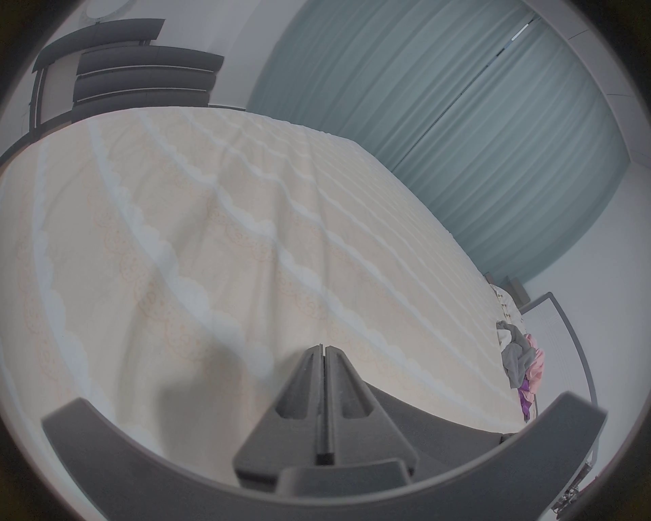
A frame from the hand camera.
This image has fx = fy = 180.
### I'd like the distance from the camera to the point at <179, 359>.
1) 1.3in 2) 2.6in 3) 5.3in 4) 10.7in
2)

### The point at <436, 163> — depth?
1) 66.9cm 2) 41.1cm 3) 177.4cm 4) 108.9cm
4)

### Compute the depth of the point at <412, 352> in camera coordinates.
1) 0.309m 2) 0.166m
2)

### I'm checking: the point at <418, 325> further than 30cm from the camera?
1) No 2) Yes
1)

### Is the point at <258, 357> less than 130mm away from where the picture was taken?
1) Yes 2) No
1)

